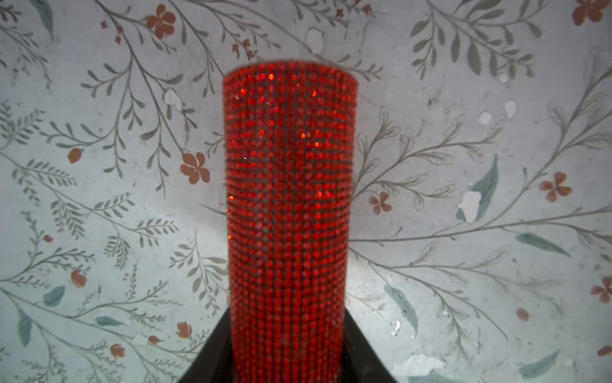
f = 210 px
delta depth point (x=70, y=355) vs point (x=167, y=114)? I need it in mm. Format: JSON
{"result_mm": 35}

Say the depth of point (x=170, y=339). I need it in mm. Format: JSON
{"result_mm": 151}

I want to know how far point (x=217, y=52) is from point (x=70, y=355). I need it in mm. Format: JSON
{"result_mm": 233}

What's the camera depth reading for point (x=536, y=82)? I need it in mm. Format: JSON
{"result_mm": 104}

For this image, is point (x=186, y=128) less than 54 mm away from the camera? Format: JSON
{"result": false}

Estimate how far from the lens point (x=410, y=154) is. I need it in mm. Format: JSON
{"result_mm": 116}

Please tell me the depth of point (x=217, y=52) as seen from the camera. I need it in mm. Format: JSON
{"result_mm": 119}

